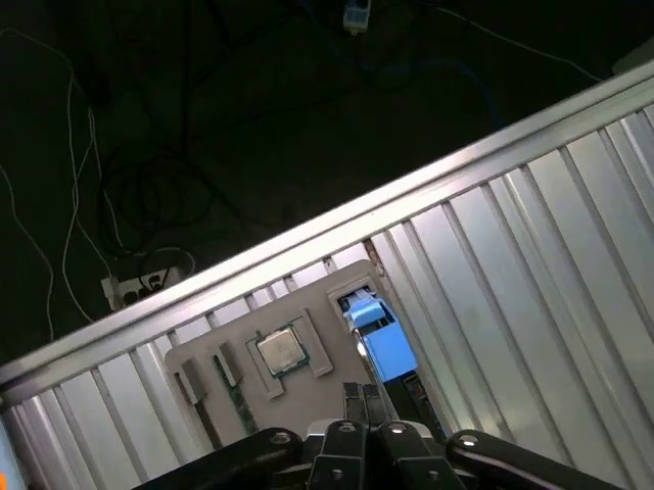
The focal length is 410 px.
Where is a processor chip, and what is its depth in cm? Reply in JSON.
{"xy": [282, 352], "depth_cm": 34.8}
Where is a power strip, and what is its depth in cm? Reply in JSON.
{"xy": [121, 295], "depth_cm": 117.1}
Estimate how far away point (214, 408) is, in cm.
35.9
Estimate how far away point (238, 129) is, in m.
1.204
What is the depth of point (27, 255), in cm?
121.5
